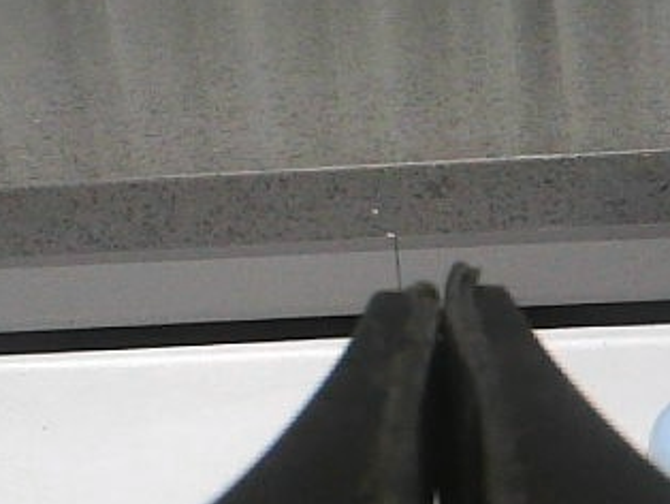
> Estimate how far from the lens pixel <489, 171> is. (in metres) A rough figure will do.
0.51 metres
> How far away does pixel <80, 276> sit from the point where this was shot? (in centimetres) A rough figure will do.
57 centimetres
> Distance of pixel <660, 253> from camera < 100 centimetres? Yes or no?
yes
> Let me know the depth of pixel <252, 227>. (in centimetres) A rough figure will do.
54 centimetres
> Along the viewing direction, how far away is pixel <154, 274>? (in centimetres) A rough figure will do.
57 centimetres
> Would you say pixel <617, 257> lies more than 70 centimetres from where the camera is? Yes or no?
no
